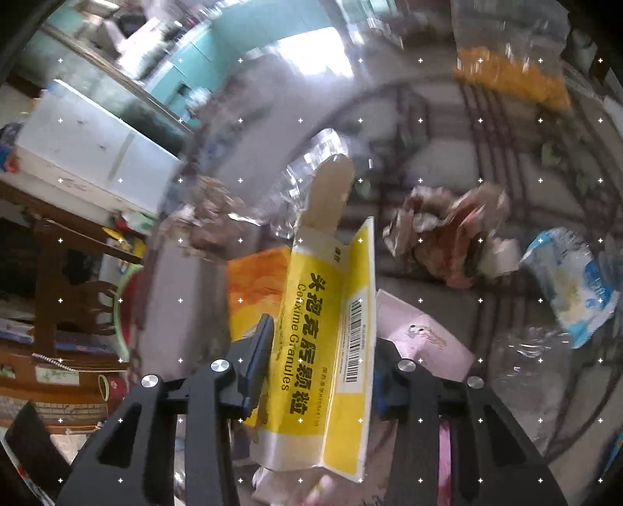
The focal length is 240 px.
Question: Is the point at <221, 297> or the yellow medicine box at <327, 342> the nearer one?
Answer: the yellow medicine box at <327, 342>

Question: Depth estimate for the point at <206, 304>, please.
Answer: roughly 24.2 cm

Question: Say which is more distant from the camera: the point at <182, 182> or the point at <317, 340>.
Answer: the point at <182, 182>

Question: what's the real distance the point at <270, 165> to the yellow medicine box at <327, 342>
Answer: roughly 21.5 cm

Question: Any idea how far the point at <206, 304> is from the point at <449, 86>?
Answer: roughly 37.9 cm

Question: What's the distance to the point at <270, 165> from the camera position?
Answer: roughly 25.2 cm

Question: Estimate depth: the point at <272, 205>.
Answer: roughly 23.4 cm

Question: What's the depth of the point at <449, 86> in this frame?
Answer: roughly 18.9 cm

